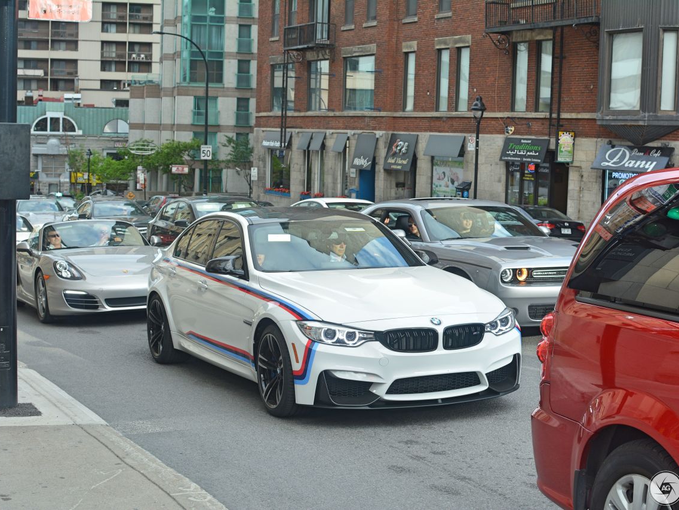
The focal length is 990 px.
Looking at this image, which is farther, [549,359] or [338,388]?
[338,388]

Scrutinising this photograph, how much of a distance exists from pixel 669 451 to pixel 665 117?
2697 centimetres

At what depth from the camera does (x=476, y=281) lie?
11.5 m

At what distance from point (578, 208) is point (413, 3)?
13132 millimetres

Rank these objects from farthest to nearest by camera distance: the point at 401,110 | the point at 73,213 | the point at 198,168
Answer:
the point at 198,168 > the point at 401,110 > the point at 73,213

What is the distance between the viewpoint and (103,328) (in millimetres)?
13112

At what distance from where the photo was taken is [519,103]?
115ft

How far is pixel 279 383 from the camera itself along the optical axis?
7539 mm

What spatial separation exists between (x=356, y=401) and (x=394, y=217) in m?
6.67

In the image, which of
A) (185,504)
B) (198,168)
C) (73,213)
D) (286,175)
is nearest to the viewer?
(185,504)

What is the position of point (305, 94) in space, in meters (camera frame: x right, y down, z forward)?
(-1.67, -7.87, 48.59)

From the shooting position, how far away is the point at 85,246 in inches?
571

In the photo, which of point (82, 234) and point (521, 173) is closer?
point (82, 234)

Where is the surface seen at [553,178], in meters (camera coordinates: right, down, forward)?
(7.39, -2.64, 33.95)

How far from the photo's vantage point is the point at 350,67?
4494 centimetres

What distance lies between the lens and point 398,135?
4140cm

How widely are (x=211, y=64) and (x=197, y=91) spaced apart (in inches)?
116

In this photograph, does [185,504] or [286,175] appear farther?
[286,175]

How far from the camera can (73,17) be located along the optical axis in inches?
326

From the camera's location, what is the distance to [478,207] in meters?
13.3

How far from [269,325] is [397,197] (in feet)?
112

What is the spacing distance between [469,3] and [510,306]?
90.8 feet

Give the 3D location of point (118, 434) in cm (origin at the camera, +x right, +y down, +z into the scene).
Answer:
(-153, 124, 686)
